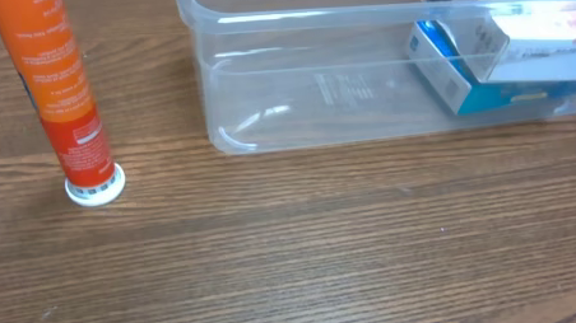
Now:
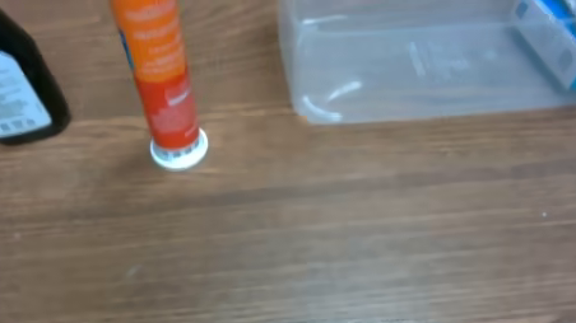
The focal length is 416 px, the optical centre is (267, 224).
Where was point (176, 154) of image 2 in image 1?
[91, 191]
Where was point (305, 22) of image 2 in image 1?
[217, 56]
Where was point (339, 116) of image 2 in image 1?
[254, 146]
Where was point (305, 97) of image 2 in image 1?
[220, 129]
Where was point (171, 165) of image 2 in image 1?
[87, 202]
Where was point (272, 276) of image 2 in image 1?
[191, 307]
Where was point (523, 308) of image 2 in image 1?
[426, 318]
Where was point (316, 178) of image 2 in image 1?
[233, 207]
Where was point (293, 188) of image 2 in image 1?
[211, 219]
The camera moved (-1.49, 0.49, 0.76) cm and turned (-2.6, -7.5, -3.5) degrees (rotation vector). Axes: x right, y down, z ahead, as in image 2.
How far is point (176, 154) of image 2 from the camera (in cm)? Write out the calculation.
In image 1: (91, 191)
Lens distortion: small
Corrected for the turn = (91, 191) rotated by (2.6, 7.5, 3.5) degrees = (154, 165)
Disparity in x = 154 − 176 = -22 px
Pixels from centre = 154 − 267 = -113 px
Depth = (focal length × move right − pixels from centre × move ahead) ÷ disparity = (416 × (-1.49) − (-113) × 0.76) ÷ (-22) = (-619.84 − (-85.88)) ÷ (-22) = -533.96 ÷ (-22) = 24.3 cm
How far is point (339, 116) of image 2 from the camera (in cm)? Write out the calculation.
In image 1: (254, 146)
Lens distortion: small
Corrected for the turn = (254, 146) rotated by (2.6, 7.5, 3.5) degrees = (314, 127)
Disparity in x = 314 − 339 = -25 px
Pixels from centre = 314 − 267 = 47 px
Depth = (focal length × move right − pixels from centre × move ahead) ÷ disparity = (416 × (-1.49) − 47 × 0.76) ÷ (-25) = (-619.84 − 35.72) ÷ (-25) = -655.56 ÷ (-25) = 26.2 cm
